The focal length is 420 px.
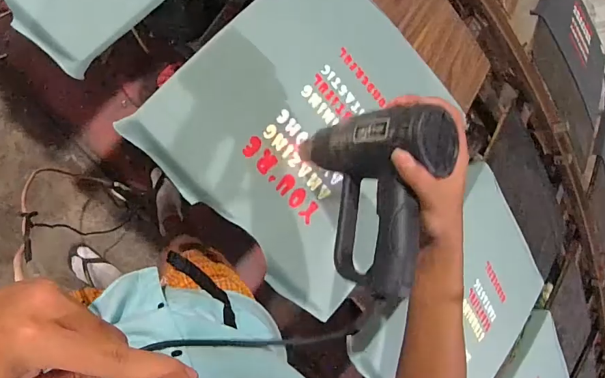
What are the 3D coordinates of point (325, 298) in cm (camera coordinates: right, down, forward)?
(3.9, 15.5, 59.5)

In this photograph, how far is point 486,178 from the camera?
2.531ft

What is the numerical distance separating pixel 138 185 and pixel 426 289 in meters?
1.104

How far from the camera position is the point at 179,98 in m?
0.502

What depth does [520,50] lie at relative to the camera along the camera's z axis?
869mm

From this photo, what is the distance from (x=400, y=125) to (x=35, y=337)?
1.068 ft

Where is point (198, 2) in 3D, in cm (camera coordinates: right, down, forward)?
(-23.0, -45.4, 92.8)

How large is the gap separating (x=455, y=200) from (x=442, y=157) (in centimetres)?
4.7

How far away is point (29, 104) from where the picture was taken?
1150 mm

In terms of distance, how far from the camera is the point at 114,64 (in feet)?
4.215

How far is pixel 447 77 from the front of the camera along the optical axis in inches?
29.25

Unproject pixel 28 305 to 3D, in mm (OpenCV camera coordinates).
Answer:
(-119, 55, 155)

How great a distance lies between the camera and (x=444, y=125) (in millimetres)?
372

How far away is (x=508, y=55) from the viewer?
84.2 centimetres

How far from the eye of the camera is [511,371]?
2.909 feet

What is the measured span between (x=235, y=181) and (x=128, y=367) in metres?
0.381
